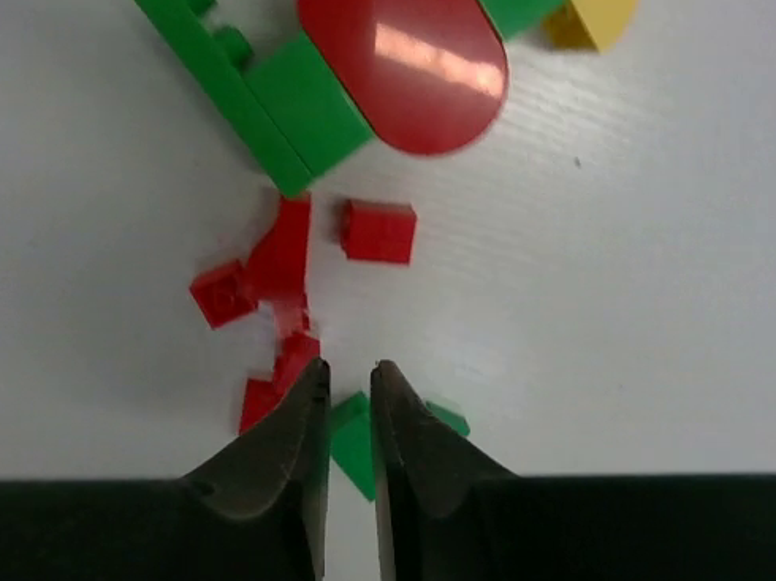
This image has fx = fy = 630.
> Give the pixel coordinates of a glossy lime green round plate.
No glossy lime green round plate in view, so I can't say.
